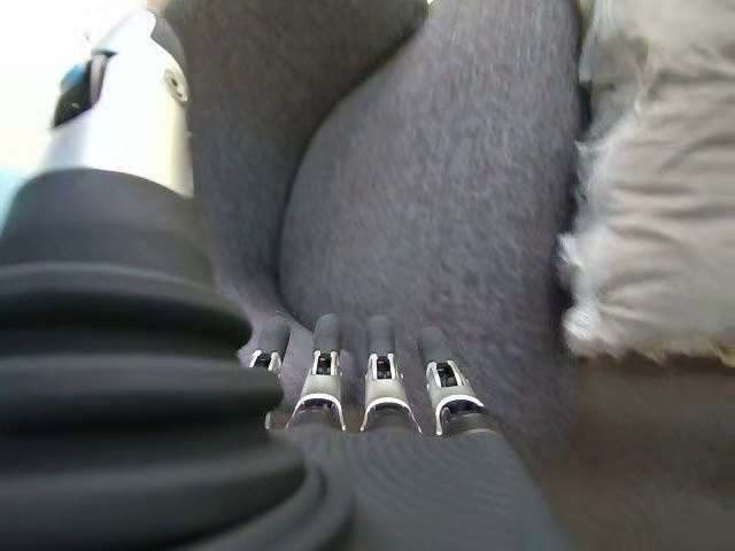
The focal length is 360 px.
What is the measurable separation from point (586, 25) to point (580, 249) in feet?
0.816

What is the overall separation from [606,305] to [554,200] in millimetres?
109

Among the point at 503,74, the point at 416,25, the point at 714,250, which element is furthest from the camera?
the point at 416,25

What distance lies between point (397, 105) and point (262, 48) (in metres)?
0.290

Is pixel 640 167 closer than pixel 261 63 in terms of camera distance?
Yes

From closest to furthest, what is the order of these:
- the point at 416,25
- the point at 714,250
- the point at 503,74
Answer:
the point at 714,250 < the point at 503,74 < the point at 416,25

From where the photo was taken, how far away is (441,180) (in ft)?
1.321

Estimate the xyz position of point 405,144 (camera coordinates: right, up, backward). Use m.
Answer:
(0.079, 0.146, -0.470)

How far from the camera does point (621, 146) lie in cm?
31.4

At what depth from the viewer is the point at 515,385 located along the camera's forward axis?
0.308 m

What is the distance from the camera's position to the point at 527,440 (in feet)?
1.025

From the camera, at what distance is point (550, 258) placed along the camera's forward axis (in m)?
0.334

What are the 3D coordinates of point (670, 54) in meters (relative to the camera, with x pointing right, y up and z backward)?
(0.264, 0.164, -0.300)

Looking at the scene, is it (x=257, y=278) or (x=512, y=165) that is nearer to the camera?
(x=512, y=165)

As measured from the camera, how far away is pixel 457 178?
1.267 feet

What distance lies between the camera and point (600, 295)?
291 millimetres

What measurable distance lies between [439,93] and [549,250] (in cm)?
23.5

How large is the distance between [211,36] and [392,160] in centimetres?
41.3

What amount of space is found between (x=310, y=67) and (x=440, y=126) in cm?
33.2

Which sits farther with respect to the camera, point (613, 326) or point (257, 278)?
point (257, 278)

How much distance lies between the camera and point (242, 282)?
0.670 m

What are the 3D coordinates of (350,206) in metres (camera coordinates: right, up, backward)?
(0.009, 0.076, -0.546)

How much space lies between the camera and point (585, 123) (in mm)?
383
